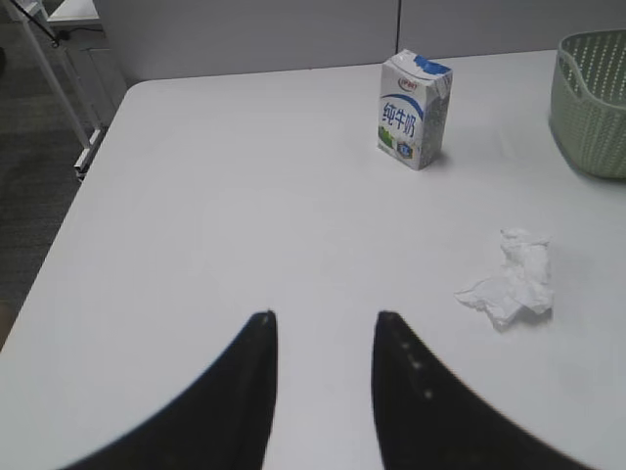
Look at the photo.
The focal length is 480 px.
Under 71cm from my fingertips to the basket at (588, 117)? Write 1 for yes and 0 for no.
1
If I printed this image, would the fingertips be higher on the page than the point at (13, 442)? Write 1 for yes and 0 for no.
1
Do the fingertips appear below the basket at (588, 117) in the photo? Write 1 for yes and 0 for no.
1
